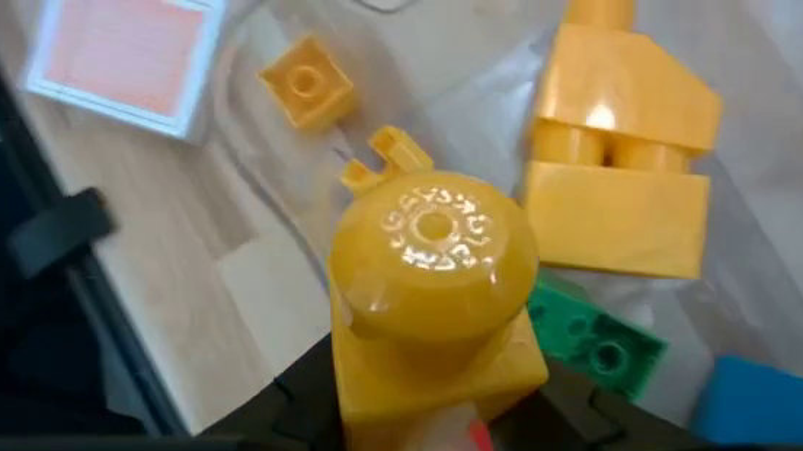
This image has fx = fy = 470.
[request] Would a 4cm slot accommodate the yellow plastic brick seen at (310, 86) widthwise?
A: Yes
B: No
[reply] A: Yes
